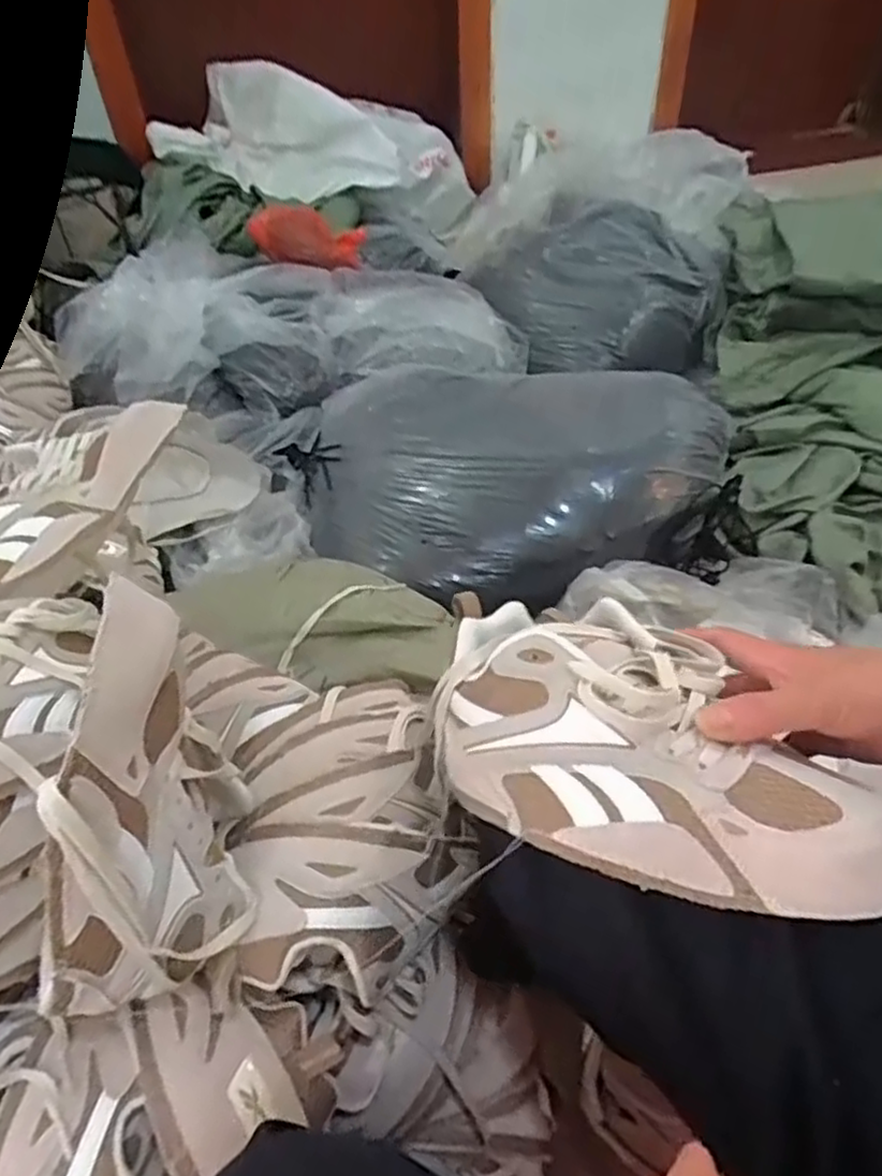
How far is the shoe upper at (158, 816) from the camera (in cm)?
36.4
